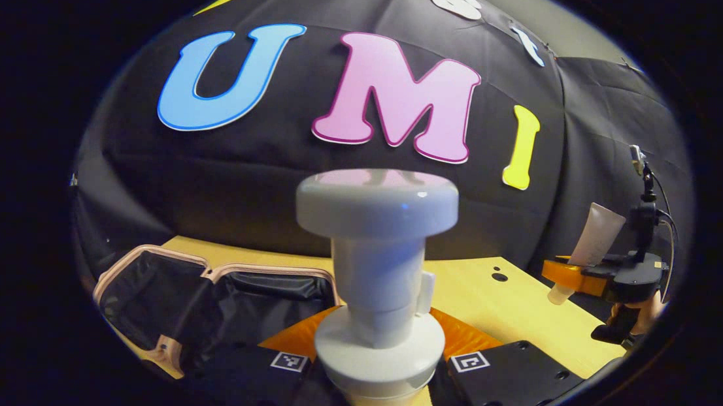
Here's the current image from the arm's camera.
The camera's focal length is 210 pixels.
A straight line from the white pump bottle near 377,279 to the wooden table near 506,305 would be 22 inches long.
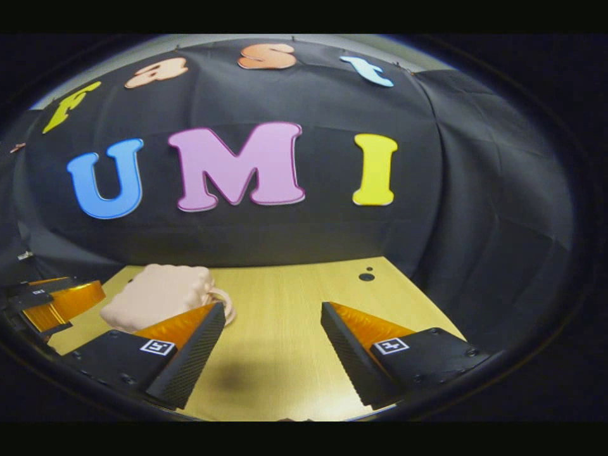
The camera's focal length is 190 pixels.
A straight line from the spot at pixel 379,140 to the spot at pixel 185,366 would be 27 inches long.
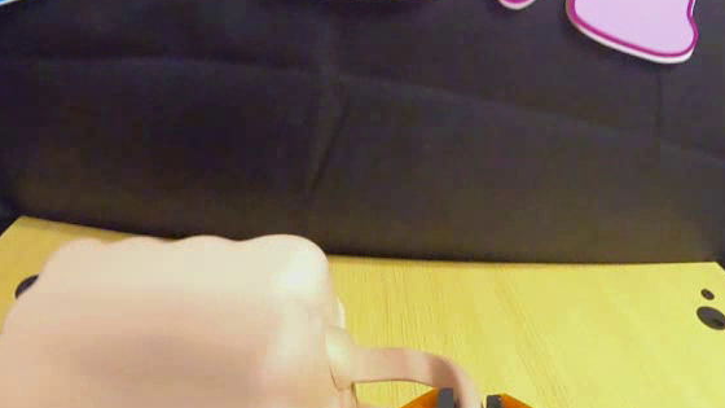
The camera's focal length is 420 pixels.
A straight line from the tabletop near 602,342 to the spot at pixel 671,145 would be 11 inches long.
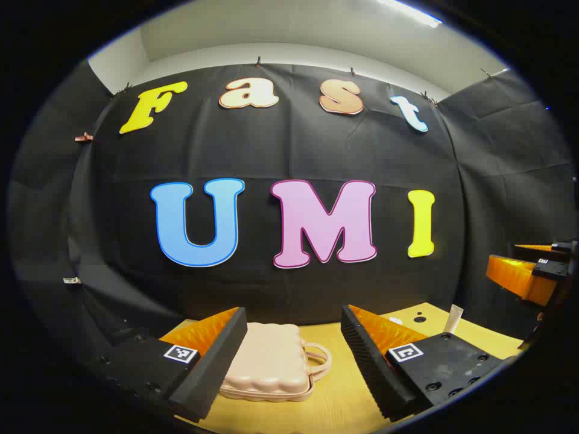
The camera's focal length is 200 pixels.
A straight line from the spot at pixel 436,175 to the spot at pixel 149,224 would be 48 inches long.
